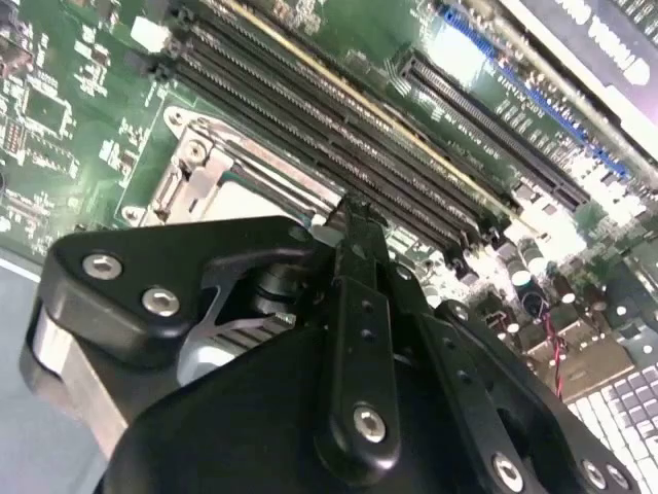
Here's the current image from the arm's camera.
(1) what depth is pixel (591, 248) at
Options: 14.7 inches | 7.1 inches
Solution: 7.1 inches
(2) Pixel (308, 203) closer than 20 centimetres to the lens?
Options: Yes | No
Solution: Yes
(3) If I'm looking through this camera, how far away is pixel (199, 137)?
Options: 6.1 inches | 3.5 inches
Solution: 6.1 inches
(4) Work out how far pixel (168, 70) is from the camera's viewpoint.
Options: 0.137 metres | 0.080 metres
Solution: 0.137 metres
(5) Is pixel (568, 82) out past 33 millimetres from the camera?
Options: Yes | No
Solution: Yes
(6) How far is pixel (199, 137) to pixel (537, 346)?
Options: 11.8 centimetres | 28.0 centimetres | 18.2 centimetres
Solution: 18.2 centimetres
